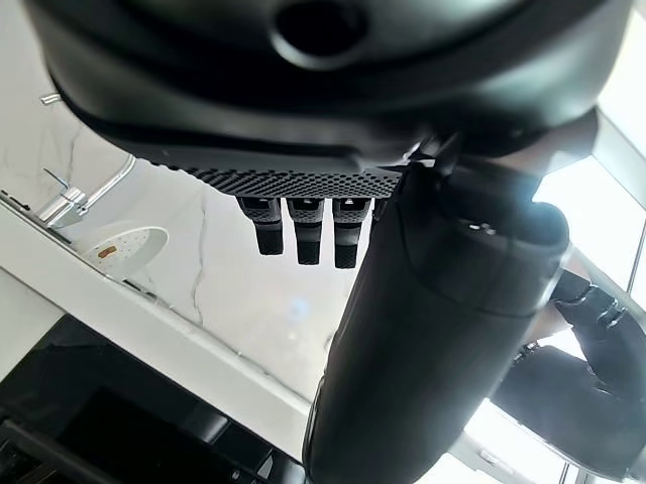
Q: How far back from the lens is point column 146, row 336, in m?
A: 0.312 metres
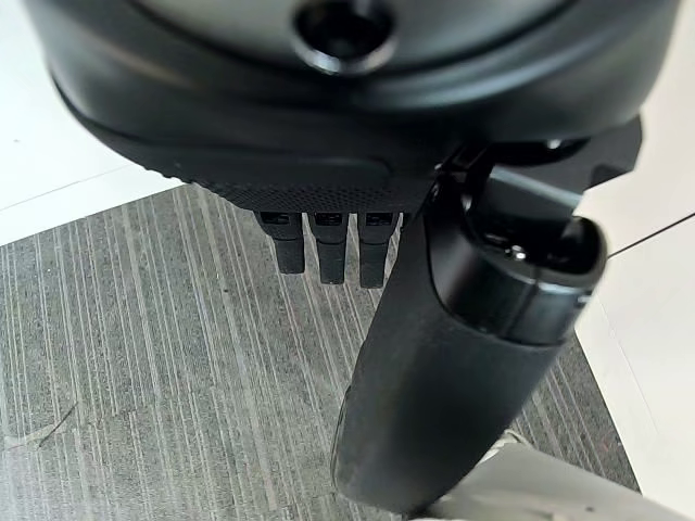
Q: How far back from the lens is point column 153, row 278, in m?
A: 0.580 metres
